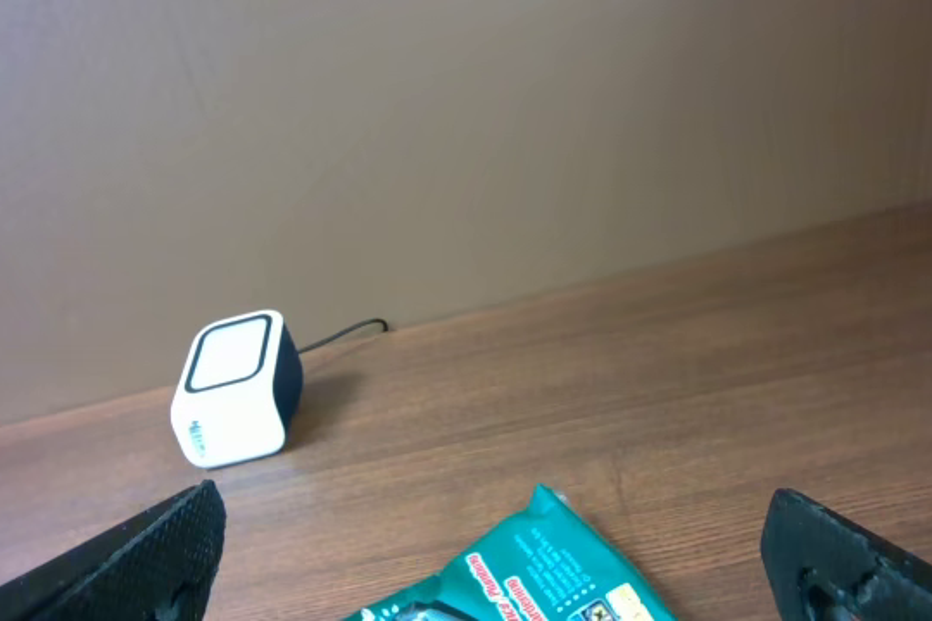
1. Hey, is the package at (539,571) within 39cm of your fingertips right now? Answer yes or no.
yes
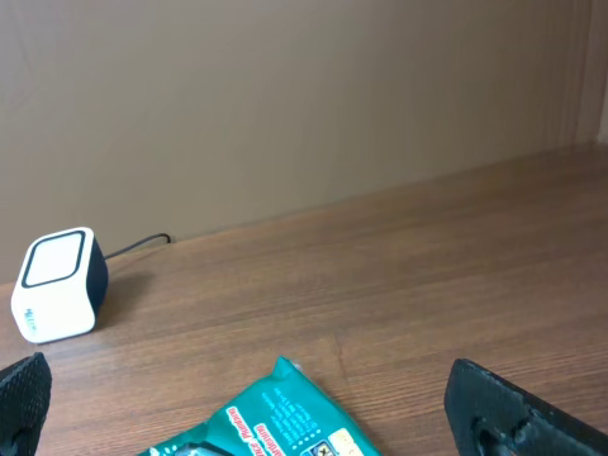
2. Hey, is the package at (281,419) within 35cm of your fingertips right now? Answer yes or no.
yes
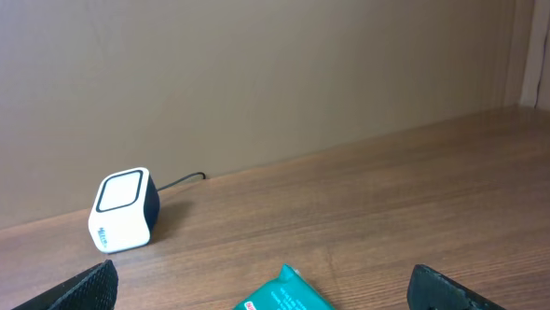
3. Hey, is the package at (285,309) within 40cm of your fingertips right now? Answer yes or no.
yes
